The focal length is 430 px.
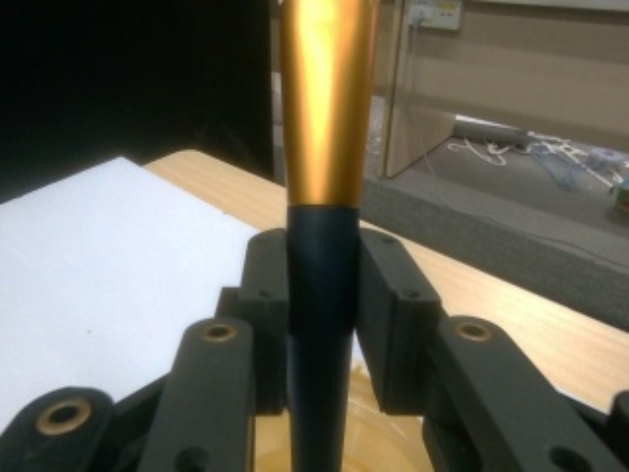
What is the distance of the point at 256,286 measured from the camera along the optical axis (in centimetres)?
7.5

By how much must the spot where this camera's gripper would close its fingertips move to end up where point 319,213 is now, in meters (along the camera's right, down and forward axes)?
(0.001, -0.011, -0.028)

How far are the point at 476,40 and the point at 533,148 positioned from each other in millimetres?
899

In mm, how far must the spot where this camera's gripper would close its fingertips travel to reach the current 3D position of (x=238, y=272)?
239

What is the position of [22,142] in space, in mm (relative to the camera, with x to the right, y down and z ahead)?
(-523, -168, 721)

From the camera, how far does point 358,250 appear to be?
0.307ft

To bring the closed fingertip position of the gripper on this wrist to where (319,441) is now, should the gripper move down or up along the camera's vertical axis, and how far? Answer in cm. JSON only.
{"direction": "down", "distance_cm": 4.2}

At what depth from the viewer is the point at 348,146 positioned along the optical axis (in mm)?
82

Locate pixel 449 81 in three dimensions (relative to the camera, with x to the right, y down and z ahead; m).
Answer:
(0.484, -0.560, 1.588)

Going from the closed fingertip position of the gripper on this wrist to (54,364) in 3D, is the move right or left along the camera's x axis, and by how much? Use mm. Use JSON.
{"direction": "left", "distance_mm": 171}

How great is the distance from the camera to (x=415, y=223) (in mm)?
1711

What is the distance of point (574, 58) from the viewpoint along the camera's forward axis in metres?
1.342

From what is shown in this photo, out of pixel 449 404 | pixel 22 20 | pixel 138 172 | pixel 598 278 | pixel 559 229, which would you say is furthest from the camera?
pixel 559 229

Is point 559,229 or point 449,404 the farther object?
point 559,229

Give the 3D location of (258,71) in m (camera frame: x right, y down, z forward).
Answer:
(-0.167, -0.485, 1.250)

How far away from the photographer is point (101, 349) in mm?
278

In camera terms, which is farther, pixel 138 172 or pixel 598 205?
pixel 598 205

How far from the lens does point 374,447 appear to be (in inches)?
6.90

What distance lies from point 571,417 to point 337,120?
0.189ft

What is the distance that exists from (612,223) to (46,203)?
187.0 centimetres

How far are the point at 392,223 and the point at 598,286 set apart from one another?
0.695m

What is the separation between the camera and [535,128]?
150.3 cm

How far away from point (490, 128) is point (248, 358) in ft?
7.687

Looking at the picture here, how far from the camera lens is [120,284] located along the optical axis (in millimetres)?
328

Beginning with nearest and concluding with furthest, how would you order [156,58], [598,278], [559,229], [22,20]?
[22,20], [156,58], [598,278], [559,229]

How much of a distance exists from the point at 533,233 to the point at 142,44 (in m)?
1.427

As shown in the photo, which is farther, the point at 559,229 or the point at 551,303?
the point at 559,229
